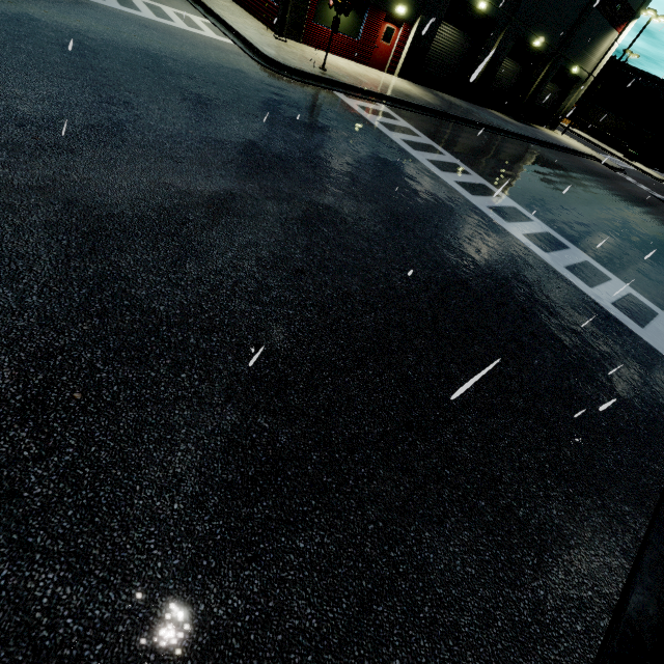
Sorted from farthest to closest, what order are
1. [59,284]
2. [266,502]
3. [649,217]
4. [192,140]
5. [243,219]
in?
[649,217] > [192,140] > [243,219] > [59,284] > [266,502]

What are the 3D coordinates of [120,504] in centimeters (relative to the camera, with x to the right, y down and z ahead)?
(-147, 121, 232)

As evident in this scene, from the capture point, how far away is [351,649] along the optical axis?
7.30 feet

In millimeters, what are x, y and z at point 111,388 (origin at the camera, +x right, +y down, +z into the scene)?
(-1865, 478, 2809)

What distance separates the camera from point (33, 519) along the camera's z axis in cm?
212

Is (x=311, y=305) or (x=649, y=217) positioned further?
(x=649, y=217)

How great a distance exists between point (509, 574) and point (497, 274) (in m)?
5.62

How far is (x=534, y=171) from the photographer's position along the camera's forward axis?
1672 centimetres

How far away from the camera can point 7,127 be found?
15.3 ft

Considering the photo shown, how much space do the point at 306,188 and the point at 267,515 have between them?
5.88 meters

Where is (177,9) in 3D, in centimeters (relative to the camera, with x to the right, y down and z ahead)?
(-613, -1283, 1322)

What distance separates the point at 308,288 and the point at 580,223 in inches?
520

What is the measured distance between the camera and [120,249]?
3.87 meters

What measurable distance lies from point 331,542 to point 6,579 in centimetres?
201

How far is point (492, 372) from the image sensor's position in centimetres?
473

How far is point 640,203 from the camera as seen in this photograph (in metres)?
22.5

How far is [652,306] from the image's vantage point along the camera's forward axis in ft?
29.8

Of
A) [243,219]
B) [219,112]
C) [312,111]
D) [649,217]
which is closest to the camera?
[243,219]

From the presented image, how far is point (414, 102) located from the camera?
16328 millimetres

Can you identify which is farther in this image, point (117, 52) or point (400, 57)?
point (400, 57)

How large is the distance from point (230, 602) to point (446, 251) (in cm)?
659

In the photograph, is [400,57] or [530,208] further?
[400,57]

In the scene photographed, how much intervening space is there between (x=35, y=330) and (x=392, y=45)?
949 inches
